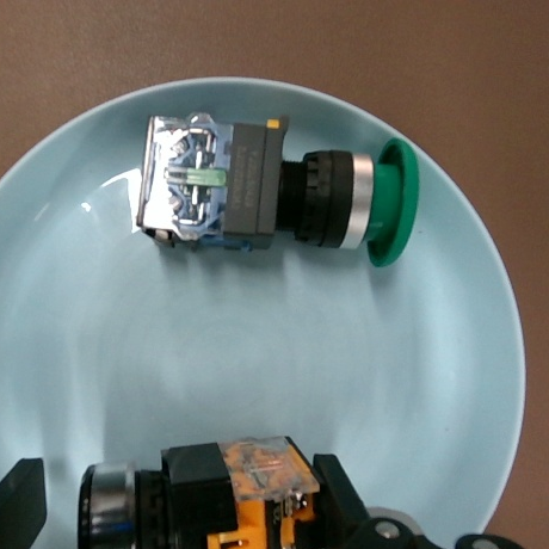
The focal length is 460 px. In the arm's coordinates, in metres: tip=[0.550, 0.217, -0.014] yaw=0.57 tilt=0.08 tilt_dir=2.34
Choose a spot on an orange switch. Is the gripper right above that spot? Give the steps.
Orange switch: pixel (238, 501)
Spot straight below the gripper: (181, 466)
Offset right in the picture ≈ 0.018 m
Offset up in the picture ≈ 0.008 m, after correcting for the viewing angle (in raw pixels, the point is below the landing spot)
Picture right, in the arm's axes = (cos(yaw), sin(yaw)) = (cos(0.57), sin(0.57)) = (0.842, 0.540)
Picture up, in the arm's axes = (-sin(yaw), cos(yaw)) = (-0.540, 0.842)
Move = offset right × picture right + offset up × picture up = 0.018 × (0.842, 0.540) + 0.008 × (-0.540, 0.842) = (0.011, 0.016) m
Target = tip + move = (0.550, 0.217) + (0.011, 0.016) = (0.561, 0.233) m
Distance to move = √(0.011² + 0.016²) = 0.019 m
Lined up (within 0.02 m)? 0.019 < 0.02, so yes
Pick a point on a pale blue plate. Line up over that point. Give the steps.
Pale blue plate: pixel (4, 312)
Spot straight below the gripper: (181, 466)
Offset right in the picture ≈ -0.059 m
Offset up in the picture ≈ 0.056 m
Picture right, in the arm's axes = (cos(yaw), sin(yaw)) = (cos(0.57), sin(0.57)) = (0.842, 0.540)
Picture up, in the arm's axes = (-sin(yaw), cos(yaw)) = (-0.540, 0.842)
Move = offset right × picture right + offset up × picture up = -0.059 × (0.842, 0.540) + 0.056 × (-0.540, 0.842) = (-0.080, 0.015) m
Target = tip + move = (0.550, 0.217) + (-0.080, 0.015) = (0.470, 0.232) m
Distance to move = √((-0.080)² + 0.015²) = 0.081 m
Already lined up (within 0.02 m)? 0.081 ≥ 0.02, so no
